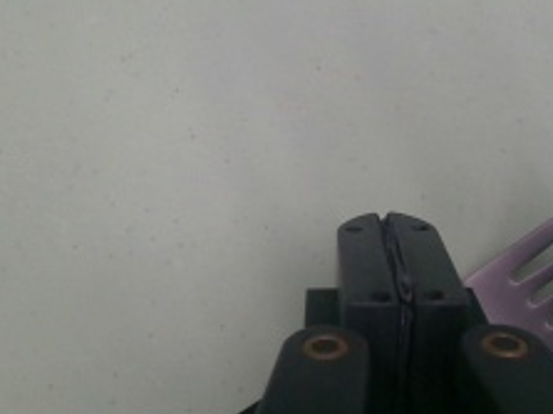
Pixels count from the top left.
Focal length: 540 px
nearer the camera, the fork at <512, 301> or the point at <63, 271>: The fork at <512, 301>
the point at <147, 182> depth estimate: 5.1 inches
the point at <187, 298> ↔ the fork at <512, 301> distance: 2.7 inches
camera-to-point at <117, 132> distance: 5.3 inches
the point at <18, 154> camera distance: 5.3 inches
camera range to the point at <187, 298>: 4.8 inches
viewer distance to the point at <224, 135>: 5.2 inches
